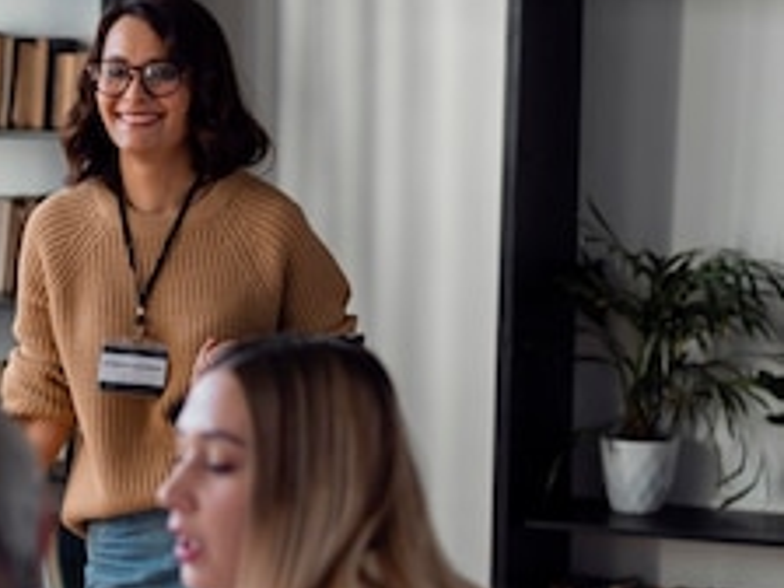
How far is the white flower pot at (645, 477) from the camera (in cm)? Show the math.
Opposite edges: (639, 439), (639, 519)
True span ≈ 18.9 cm
Span in pixels = 519 - 439 = 80 px
Focal length ≈ 3140 px
Depth = focal length · true span / span in pixels = 3140 · 18.9 / 80 = 741.8 cm
